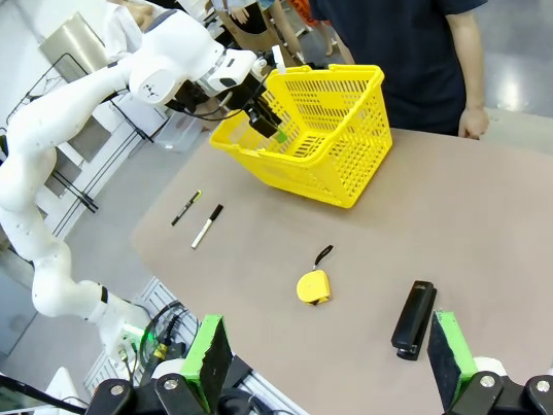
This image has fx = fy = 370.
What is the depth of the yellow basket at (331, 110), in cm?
82.0
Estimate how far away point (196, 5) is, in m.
2.655
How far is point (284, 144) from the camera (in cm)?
94.1
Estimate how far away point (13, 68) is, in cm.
272.8
